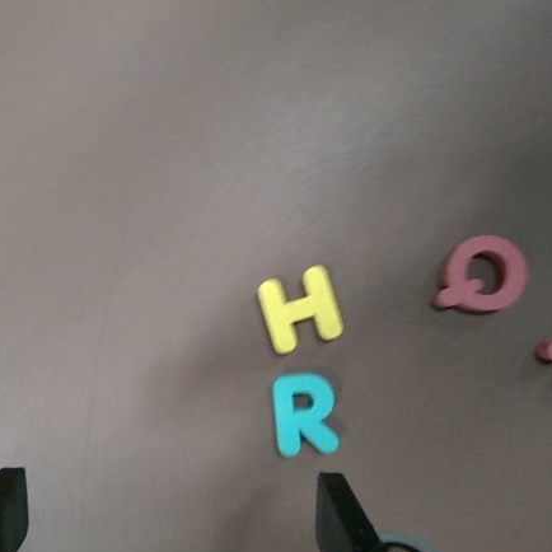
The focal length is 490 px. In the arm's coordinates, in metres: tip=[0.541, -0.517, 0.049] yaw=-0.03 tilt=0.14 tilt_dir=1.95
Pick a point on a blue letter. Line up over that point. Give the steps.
Blue letter: pixel (296, 422)
Going straight down, the gripper lands at: (187, 456)
Offset right in the image ≈ 0.048 m
Offset up in the image ≈ 0.015 m
Image right, in the arm's axes = (cos(yaw), sin(yaw)) = (cos(-0.03), sin(-0.03)) = (1.000, -0.030)
Image up, in the arm's axes = (-sin(yaw), cos(yaw)) = (0.030, 1.000)
Move = offset right × image right + offset up × image up = 0.048 × (1.000, -0.030) + 0.015 × (0.030, 1.000) = (0.048, 0.014) m
Goal = tip + move = (0.541, -0.517) + (0.048, 0.014) = (0.589, -0.503) m
Length of the move = √(0.048² + 0.014²) = 0.050 m
Lined up before moving (within 0.02 m)? 0.050 ≥ 0.02, so no
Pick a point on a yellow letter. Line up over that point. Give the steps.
Yellow letter: pixel (319, 305)
Going straight down, the gripper lands at: (187, 456)
Offset right in the image ≈ 0.058 m
Offset up in the image ≈ 0.066 m
Image right, in the arm's axes = (cos(yaw), sin(yaw)) = (cos(-0.03), sin(-0.03)) = (1.000, -0.030)
Image up, in the arm's axes = (-sin(yaw), cos(yaw)) = (0.030, 1.000)
Move = offset right × image right + offset up × image up = 0.058 × (1.000, -0.030) + 0.066 × (0.030, 1.000) = (0.060, 0.064) m
Goal = tip + move = (0.541, -0.517) + (0.060, 0.064) = (0.601, -0.453) m
Length of the move = √(0.060² + 0.064²) = 0.088 m
Lined up before moving (within 0.02 m)? 0.088 ≥ 0.02, so no
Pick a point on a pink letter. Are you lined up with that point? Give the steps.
Pink letter: pixel (461, 293)
Going straight down, the gripper lands at: (187, 456)
Offset right in the image ≈ 0.117 m
Offset up in the image ≈ 0.070 m
Image right, in the arm's axes = (cos(yaw), sin(yaw)) = (cos(-0.03), sin(-0.03)) = (1.000, -0.030)
Image up, in the arm's axes = (-sin(yaw), cos(yaw)) = (0.030, 1.000)
Move = offset right × image right + offset up × image up = 0.117 × (1.000, -0.030) + 0.070 × (0.030, 1.000) = (0.119, 0.066) m
Goal = tip + move = (0.541, -0.517) + (0.119, 0.066) = (0.660, -0.451) m
Length of the move = √(0.119² + 0.066²) = 0.136 m
Lined up (within 0.02 m)? 0.136 ≥ 0.02, so no
